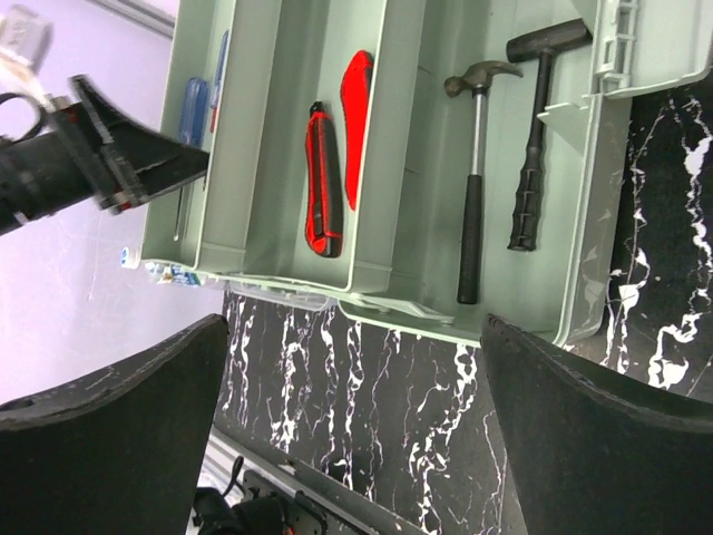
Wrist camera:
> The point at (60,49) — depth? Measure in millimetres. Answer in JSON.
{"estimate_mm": 678}
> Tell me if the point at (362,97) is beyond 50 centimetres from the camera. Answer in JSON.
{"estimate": false}
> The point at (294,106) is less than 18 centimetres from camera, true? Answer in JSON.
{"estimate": false}
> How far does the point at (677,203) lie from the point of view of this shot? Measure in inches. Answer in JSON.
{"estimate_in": 12.5}
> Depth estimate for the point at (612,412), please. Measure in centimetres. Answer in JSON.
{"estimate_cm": 7.3}
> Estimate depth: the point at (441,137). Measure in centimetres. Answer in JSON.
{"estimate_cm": 47.2}
